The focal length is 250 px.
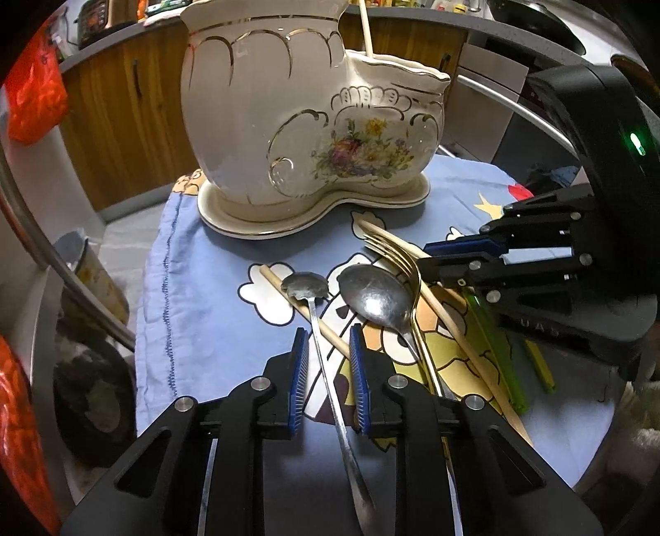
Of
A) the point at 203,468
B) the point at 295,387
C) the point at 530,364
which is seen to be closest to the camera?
the point at 203,468

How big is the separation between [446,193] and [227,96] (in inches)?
8.51

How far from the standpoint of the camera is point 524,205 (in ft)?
0.420

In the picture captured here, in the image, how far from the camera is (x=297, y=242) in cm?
17.1

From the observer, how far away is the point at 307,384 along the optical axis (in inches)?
4.56

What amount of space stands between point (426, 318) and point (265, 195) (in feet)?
0.389

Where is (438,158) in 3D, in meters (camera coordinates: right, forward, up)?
(0.132, 0.270, 0.139)

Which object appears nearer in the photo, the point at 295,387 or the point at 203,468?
the point at 203,468

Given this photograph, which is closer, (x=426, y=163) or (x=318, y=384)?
(x=318, y=384)

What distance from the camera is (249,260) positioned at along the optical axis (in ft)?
0.515

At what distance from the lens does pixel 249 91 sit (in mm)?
81

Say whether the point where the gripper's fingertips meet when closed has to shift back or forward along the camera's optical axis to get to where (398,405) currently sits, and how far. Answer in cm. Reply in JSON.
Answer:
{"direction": "back", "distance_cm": 6.2}

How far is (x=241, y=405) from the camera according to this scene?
0.219 ft

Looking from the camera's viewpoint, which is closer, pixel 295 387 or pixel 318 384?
pixel 295 387

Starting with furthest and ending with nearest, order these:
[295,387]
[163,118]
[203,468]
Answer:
[163,118] → [295,387] → [203,468]

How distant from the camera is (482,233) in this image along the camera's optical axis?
139mm

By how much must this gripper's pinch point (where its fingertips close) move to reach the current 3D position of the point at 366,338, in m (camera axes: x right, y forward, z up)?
(0.020, 0.004, -0.001)

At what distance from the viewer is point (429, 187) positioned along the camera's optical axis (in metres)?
0.196

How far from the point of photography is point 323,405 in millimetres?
110

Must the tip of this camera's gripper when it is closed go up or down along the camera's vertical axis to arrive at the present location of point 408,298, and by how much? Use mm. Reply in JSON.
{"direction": "up", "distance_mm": 19}

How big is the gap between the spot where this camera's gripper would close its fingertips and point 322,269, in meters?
0.048

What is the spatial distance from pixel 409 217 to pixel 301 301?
11.8 cm

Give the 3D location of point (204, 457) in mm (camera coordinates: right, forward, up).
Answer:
(-40, 56, -58)

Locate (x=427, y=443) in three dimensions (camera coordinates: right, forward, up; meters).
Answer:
(0.025, 0.050, -0.043)

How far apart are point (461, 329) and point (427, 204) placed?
120 millimetres

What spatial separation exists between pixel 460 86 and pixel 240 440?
743 mm

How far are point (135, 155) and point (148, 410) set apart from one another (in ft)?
3.347
